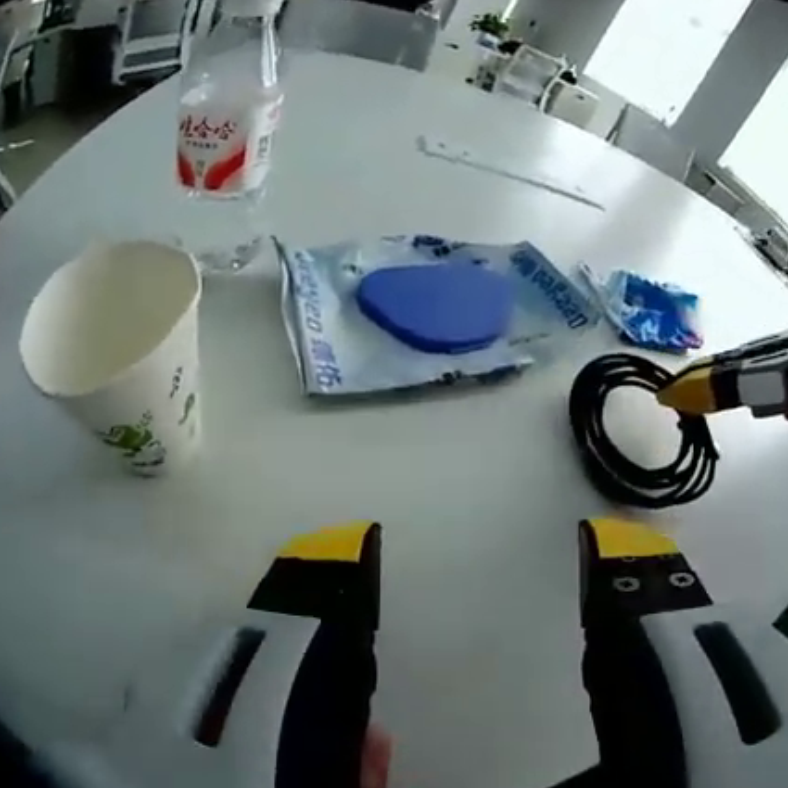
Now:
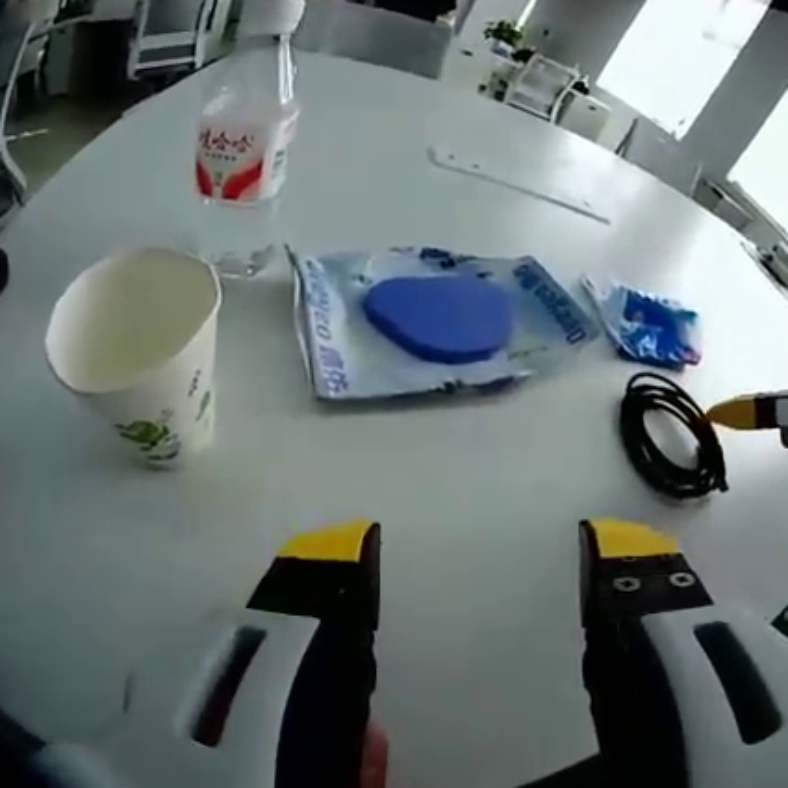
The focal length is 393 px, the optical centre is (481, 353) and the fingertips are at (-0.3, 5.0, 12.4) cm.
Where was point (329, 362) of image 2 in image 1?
[321, 356]
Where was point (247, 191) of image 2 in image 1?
[230, 180]
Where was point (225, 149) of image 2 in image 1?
[206, 136]
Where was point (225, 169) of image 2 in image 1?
[207, 158]
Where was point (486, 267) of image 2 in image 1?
[481, 254]
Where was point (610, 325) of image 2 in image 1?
[611, 310]
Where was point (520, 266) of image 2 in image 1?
[516, 252]
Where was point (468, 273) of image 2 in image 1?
[462, 260]
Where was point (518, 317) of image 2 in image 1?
[516, 304]
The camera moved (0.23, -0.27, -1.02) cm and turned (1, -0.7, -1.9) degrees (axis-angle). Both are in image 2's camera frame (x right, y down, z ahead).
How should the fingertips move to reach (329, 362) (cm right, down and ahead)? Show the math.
Match in image 1: (321, 356)
Lens distortion: small
Without the rotation = (321, 356) rotated by (-1, 0.7, 1.9) degrees = (326, 358)
Shift in y = 358 − 362 = -4 px, too small to triangulate
Depth ≈ 19.7 cm
Right of the camera ≈ -8.0 cm
Down from the camera ≈ 0.5 cm
From the fingertips = (right, down, depth) − fingertips = (-8.0, 0.5, 19.7) − (-0.3, 5.0, 12.4) = (-7.7, -4.5, 7.3) cm
Between the fingers? no
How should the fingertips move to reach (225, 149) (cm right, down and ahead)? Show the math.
Match in image 1: (206, 136)
Lens distortion: too large to triangulate
Depth ≈ 14.5 cm
Right of the camera ≈ -12.8 cm
Down from the camera ≈ -10.2 cm
From the fingertips = (right, down, depth) − fingertips = (-12.8, -10.2, 14.5) − (-0.3, 5.0, 12.4) = (-12.5, -15.2, 2.1) cm
Between the fingers? no
